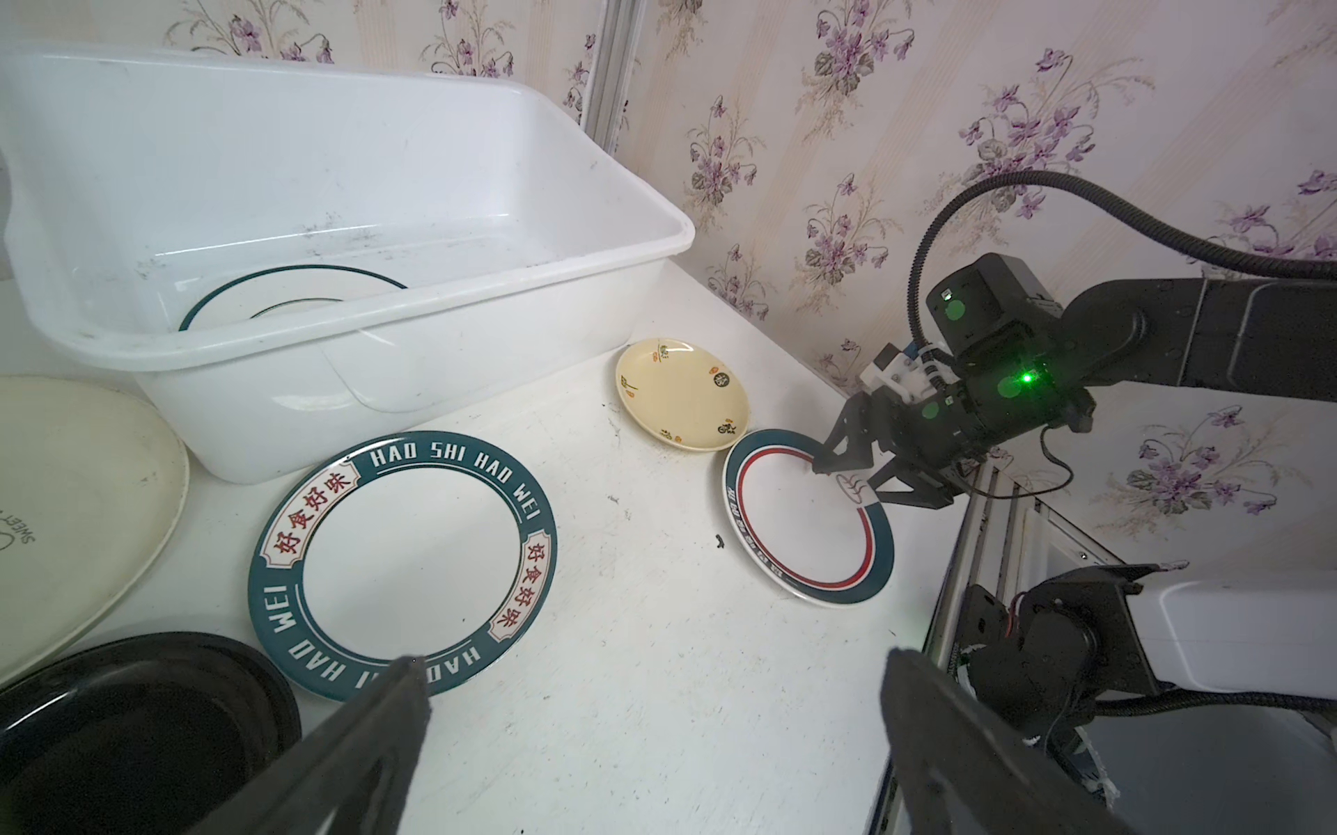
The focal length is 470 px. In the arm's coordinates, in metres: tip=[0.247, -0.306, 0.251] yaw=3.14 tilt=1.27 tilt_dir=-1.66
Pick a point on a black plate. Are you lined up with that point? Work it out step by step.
Black plate: at (146, 726)
Where the gripper would land if lowered vertically: (530, 833)
Offset right in the image ≈ -0.193 m
Offset up in the image ≈ 0.033 m
Image right, in the arm's axes = (cos(yaw), sin(yaw)) = (cos(3.14), sin(3.14)) = (-1.000, 0.002)
Image up, in the arm's axes = (-sin(yaw), cos(yaw)) = (-0.002, -1.000)
Move = offset right × image right + offset up × image up = -0.193 × (-1.000, 0.002) + 0.033 × (-0.002, -1.000) = (0.193, -0.033) m
New position = tip + move = (0.247, -0.306) + (0.193, -0.033) = (0.440, -0.339) m
Distance to move = √(0.193² + (-0.033)²) = 0.196 m
Lined up (within 0.02 m)? 0.196 ≥ 0.02, so no
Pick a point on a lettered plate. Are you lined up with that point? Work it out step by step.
Lettered plate: at (406, 552)
Where the gripper would land if lowered vertically: (530, 833)
Offset right in the image ≈ -0.110 m
Offset up in the image ≈ 0.136 m
Image right, in the arm's axes = (cos(yaw), sin(yaw)) = (cos(3.14), sin(3.14)) = (-1.000, 0.002)
Image up, in the arm's axes = (-sin(yaw), cos(yaw)) = (-0.002, -1.000)
Move = offset right × image right + offset up × image up = -0.110 × (-1.000, 0.002) + 0.136 × (-0.002, -1.000) = (0.110, -0.136) m
New position = tip + move = (0.247, -0.306) + (0.110, -0.136) = (0.357, -0.442) m
Distance to move = √(0.110² + (-0.136)²) = 0.175 m
Lined up (within 0.02 m)? 0.175 ≥ 0.02, so no
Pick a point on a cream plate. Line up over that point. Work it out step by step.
Cream plate: at (684, 398)
Where the gripper would land if lowered vertically: (530, 833)
Offset right in the image ≈ 0.102 m
Offset up in the image ≈ 0.343 m
Image right, in the arm's axes = (cos(yaw), sin(yaw)) = (cos(3.14), sin(3.14)) = (-1.000, 0.002)
Image up, in the arm's axes = (-sin(yaw), cos(yaw)) = (-0.002, -1.000)
Move = offset right × image right + offset up × image up = 0.102 × (-1.000, 0.002) + 0.343 × (-0.002, -1.000) = (-0.103, -0.343) m
New position = tip + move = (0.247, -0.306) + (-0.103, -0.343) = (0.144, -0.649) m
Distance to move = √((-0.103)² + (-0.343)²) = 0.358 m
Lined up to begin with (within 0.02 m)? 0.358 ≥ 0.02, so no
